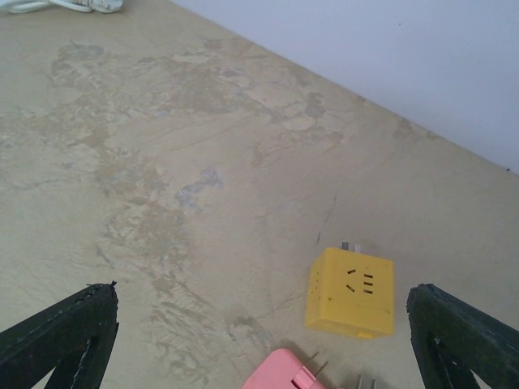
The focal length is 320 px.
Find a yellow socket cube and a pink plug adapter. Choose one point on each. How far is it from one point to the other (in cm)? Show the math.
Yellow socket cube: at (350, 294), depth ~ 24.8 cm
Pink plug adapter: at (280, 375), depth ~ 25.3 cm
Gap in the image plane ~ 8.7 cm
Depth gap = 25.3 - 24.8 = 0.5 cm
Distance = sqrt(gap in the image plane**2 + depth gap**2) = sqrt(8.7**2 + 0.5**2) = 8.7 cm
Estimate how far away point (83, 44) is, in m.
0.430
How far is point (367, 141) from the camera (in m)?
0.403
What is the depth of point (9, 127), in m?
0.355
